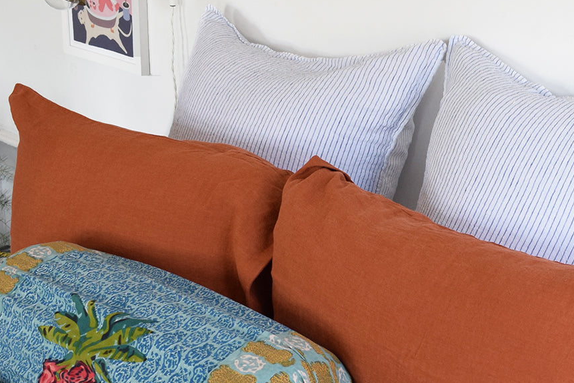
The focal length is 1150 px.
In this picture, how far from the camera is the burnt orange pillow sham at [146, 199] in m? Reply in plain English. The camera sees the burnt orange pillow sham at [146, 199] at a depth of 2.11 metres.
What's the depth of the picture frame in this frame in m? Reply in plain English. The picture frame lies at roughly 3.17 metres from the camera.
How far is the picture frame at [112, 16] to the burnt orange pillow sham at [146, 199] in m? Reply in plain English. Measured in 3D, the distance from the picture frame at [112, 16] to the burnt orange pillow sham at [146, 199] is 1.24 metres.
